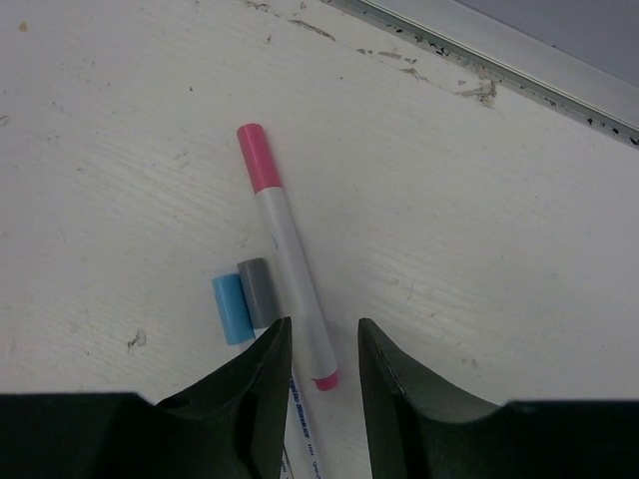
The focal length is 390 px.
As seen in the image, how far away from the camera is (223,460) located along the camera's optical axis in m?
0.06

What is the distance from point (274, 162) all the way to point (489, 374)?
0.14 m

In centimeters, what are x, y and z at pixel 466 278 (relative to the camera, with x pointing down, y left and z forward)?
(1.5, -6.4, 18.1)

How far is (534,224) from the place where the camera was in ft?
0.60

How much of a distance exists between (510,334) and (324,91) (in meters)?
0.14

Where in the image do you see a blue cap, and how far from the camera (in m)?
(232,309), 0.171 m

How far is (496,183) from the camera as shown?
0.18 m

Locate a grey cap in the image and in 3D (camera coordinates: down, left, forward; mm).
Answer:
[255, 292], at (21, 32, 172)

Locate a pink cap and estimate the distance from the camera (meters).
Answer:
(253, 155), 0.174 meters

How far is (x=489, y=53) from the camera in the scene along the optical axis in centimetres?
18.3

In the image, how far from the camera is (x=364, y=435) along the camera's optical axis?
0.591ft

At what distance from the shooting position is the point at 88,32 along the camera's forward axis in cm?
18.0

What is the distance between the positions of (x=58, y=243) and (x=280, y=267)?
0.10 m

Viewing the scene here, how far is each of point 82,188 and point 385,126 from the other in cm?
14.3

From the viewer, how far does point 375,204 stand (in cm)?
18.1

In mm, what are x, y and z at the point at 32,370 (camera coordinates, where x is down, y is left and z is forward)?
(58, 136, 179)

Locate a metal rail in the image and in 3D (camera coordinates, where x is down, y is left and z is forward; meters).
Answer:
[519, 60], at (-0.087, -0.090, 0.182)

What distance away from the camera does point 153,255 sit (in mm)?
180
